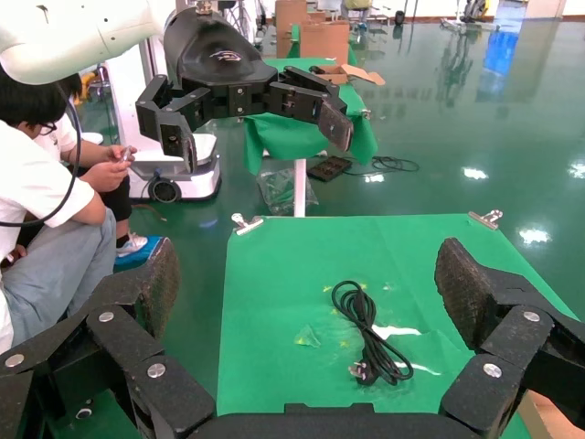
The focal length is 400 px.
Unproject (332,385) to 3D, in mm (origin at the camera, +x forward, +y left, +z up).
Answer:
(562, -56, -235)

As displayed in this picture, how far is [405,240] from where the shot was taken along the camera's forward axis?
2.784 ft

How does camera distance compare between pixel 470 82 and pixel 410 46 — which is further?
pixel 410 46

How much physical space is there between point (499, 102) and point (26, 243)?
145.87 inches

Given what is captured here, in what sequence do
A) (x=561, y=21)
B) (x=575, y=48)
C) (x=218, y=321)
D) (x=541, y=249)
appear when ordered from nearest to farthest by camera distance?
(x=218, y=321), (x=541, y=249), (x=575, y=48), (x=561, y=21)

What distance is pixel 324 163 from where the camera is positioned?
2.649m

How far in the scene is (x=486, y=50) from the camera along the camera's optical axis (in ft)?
16.168

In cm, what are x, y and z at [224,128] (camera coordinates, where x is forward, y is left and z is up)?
(327.6, 56.3, 74.9)

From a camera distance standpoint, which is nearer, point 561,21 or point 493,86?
point 493,86

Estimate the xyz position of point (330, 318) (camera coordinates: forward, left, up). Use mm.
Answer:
(666, -63, -166)

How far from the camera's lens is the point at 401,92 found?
149.03 inches

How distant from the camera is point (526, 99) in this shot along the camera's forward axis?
3611 millimetres

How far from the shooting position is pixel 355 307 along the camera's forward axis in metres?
0.671

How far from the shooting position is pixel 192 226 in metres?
2.185

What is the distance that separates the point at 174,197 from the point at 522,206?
192.7 cm

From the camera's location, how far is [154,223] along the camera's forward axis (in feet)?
7.210

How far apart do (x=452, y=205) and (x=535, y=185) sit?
1.910ft

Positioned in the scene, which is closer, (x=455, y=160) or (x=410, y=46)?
(x=455, y=160)

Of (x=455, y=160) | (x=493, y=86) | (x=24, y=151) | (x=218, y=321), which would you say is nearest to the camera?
(x=24, y=151)

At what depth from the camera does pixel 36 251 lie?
1.008 metres

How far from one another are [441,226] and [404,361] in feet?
1.317

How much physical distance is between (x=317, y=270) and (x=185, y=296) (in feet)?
3.776

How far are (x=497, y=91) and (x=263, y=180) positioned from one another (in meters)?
2.664
